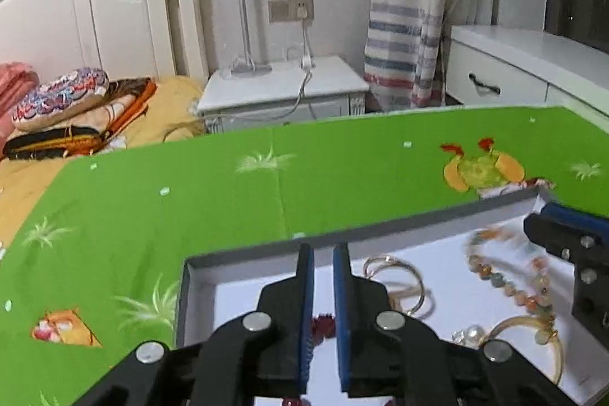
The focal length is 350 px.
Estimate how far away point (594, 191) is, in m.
0.29
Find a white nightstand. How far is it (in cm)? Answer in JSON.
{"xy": [233, 103], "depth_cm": 97.8}
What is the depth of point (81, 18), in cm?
102.3
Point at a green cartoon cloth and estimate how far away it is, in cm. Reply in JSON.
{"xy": [83, 285], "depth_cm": 22.2}
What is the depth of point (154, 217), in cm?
29.7
